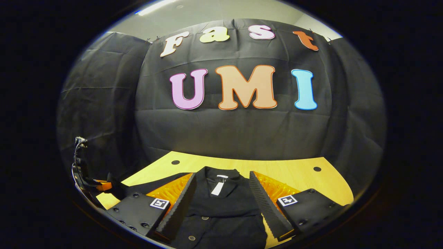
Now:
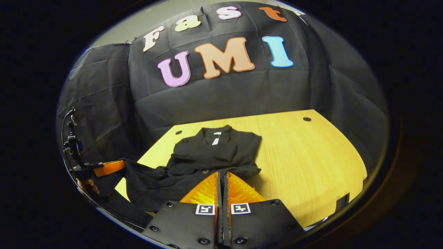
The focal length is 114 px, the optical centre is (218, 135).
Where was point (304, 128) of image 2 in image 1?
[313, 178]
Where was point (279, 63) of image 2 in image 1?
[302, 105]
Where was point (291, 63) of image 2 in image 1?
[315, 105]
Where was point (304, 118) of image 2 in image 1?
[314, 168]
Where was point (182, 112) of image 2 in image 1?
[184, 140]
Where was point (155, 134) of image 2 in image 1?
[149, 153]
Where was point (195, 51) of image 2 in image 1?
[216, 72]
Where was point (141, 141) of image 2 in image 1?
[132, 156]
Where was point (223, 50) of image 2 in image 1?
[247, 78]
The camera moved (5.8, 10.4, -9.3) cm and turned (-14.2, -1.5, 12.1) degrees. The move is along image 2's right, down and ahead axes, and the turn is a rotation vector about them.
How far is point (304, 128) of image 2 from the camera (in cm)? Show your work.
In image 1: (313, 178)
Lens distortion: too large to triangulate
Estimated depth ≈ 48.9 cm
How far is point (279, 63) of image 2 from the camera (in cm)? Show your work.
In image 1: (302, 105)
Lens distortion: too large to triangulate
Estimated depth ≈ 54.4 cm
